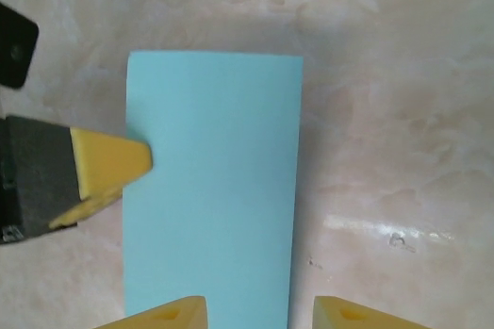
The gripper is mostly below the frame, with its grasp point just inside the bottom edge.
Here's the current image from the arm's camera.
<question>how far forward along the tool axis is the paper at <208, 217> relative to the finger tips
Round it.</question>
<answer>9 centimeters.</answer>
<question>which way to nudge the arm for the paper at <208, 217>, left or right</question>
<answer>Left.</answer>
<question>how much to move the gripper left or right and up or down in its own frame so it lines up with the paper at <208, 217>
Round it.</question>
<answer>3 centimeters left, 3 centimeters down.</answer>
